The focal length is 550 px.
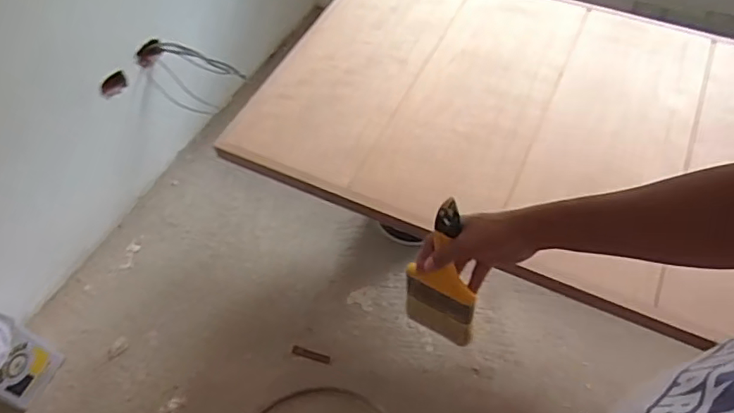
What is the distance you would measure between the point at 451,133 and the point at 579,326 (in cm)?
77.1

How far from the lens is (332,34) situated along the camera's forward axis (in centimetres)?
133.3

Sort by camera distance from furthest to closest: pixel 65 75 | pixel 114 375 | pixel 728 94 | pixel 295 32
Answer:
pixel 295 32
pixel 65 75
pixel 114 375
pixel 728 94

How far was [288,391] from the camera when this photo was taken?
4.982ft

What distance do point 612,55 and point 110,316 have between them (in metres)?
1.56

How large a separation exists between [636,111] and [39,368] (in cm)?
161.9

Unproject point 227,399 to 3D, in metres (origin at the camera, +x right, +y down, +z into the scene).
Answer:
(-0.386, 0.537, 1.534)

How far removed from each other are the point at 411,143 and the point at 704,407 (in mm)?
904

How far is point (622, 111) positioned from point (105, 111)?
5.136 ft

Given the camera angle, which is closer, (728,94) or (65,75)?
(728,94)

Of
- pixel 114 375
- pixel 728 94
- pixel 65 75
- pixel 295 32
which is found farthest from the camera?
pixel 295 32

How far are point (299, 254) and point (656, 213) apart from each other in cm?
135.1

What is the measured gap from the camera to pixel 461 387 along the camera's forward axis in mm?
1532

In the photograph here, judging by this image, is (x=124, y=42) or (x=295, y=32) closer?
(x=124, y=42)

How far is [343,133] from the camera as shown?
120.9cm

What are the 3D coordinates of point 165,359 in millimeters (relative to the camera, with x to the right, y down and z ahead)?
(-579, 439, 1591)

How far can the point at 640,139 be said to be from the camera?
3.736 feet

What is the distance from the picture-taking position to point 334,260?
1763mm

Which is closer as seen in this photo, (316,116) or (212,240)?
(316,116)

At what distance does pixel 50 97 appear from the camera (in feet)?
5.78

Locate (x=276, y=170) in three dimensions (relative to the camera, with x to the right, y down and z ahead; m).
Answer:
(-0.188, -0.074, 1.147)

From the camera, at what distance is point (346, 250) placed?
5.856 feet

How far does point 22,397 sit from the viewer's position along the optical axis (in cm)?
150.3
